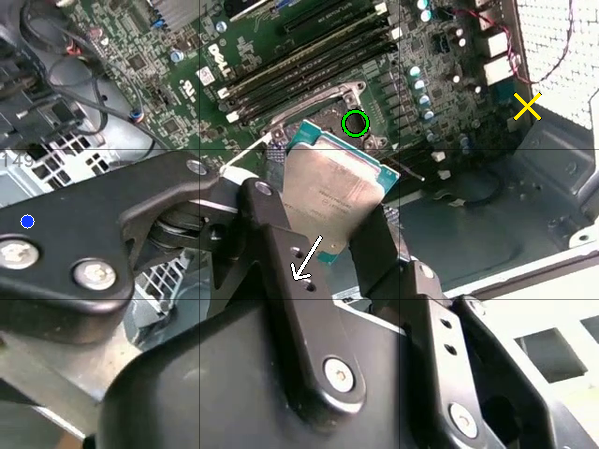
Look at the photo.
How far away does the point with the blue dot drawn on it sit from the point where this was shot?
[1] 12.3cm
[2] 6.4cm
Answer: 2
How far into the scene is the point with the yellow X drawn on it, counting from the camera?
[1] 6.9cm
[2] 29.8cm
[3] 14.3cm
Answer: 2
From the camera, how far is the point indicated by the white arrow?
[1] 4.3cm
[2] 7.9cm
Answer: 2
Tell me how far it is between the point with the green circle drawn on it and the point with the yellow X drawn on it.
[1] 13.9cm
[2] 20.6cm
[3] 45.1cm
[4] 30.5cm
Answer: 1
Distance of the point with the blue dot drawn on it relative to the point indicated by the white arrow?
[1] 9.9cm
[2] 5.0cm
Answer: 2
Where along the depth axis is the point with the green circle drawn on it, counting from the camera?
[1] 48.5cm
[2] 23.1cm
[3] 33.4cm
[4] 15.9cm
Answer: 3
